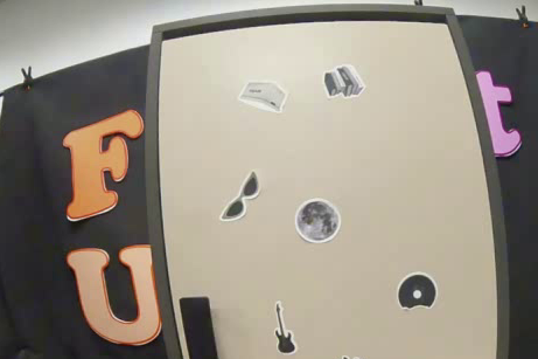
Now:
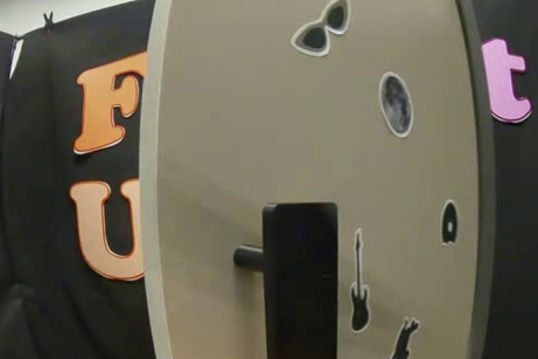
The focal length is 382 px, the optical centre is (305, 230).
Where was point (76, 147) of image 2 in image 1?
[69, 214]
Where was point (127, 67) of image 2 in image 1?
[114, 127]
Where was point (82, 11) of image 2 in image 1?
[61, 65]
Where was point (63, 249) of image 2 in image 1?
[66, 315]
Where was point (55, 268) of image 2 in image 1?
[59, 334]
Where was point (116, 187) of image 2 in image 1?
[114, 255]
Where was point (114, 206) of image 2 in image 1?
[115, 273]
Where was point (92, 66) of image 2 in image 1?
[77, 126]
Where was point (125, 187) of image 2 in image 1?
[124, 254]
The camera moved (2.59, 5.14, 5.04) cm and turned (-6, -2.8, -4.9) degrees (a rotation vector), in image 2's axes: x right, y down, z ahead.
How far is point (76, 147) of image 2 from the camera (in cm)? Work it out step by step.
Match in image 1: (69, 214)
Lens distortion: too large to triangulate
Depth by eye ≈ 87.2 cm
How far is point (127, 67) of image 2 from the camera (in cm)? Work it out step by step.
Match in image 1: (114, 127)
Lens distortion: too large to triangulate
Depth by eye ≈ 85.2 cm
